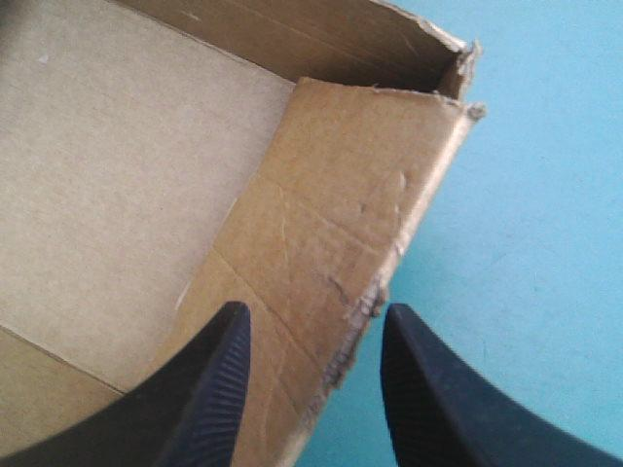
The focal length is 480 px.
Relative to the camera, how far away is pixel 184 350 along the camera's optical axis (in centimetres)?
9.2

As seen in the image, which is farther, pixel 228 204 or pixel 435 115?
pixel 228 204

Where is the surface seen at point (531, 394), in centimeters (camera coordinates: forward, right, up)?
(23.1, 10.5, -8.7)

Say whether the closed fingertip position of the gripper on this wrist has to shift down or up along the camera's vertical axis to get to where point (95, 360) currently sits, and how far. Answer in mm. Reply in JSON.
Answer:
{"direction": "down", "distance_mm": 43}

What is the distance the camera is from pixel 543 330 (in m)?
0.230

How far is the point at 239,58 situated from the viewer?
0.236 m

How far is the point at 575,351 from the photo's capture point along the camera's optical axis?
22.9 cm

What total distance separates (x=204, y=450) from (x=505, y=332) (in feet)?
0.623

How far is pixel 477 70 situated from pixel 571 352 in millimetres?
141

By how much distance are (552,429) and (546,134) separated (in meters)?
0.189

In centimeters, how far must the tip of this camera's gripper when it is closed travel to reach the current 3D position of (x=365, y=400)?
13.2

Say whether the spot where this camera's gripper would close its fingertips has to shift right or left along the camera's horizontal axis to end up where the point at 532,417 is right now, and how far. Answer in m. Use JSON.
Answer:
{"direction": "right", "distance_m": 0.032}

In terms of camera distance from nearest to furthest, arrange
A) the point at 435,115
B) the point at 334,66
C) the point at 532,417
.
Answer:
1. the point at 532,417
2. the point at 435,115
3. the point at 334,66

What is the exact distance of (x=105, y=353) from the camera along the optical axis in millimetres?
245

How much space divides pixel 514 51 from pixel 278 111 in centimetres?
11.5

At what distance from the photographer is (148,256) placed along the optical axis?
24.2 cm

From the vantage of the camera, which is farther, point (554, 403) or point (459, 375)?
point (554, 403)

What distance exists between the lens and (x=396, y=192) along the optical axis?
0.415ft

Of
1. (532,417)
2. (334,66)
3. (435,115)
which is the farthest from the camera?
(334,66)

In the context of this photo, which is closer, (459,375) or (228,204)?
(459,375)

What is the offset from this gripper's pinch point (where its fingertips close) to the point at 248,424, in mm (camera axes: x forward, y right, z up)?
(13, -19, -28)

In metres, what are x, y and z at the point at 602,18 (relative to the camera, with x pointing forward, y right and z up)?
(0.226, 0.136, 0.090)

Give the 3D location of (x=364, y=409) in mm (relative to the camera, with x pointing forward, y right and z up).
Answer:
(237, 26, -97)

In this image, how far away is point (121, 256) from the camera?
0.798 feet

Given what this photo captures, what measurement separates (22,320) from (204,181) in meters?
0.118

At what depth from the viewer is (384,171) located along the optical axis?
135 millimetres

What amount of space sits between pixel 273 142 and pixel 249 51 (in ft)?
0.140
